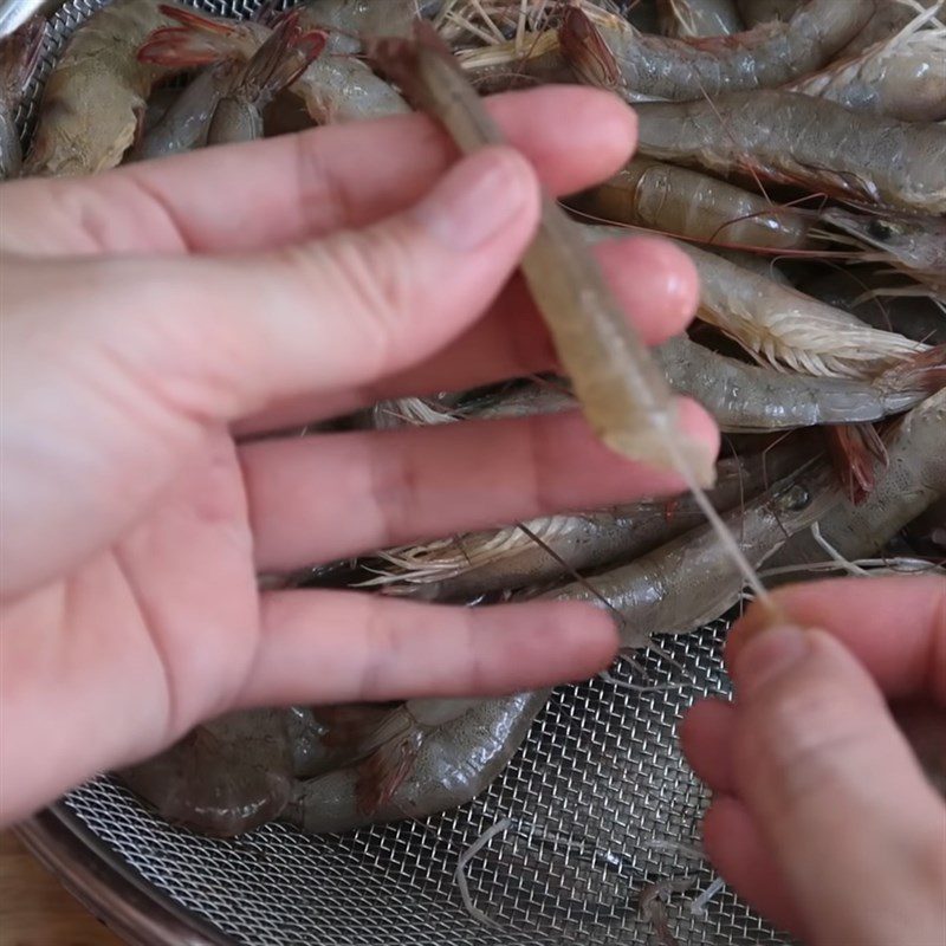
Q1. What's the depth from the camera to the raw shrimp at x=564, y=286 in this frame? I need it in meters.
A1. From the viewpoint of this photo, the raw shrimp at x=564, y=286 is 0.248 meters away.

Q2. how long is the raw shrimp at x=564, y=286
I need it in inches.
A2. The maximum extent of the raw shrimp at x=564, y=286 is roughly 3.1 inches.

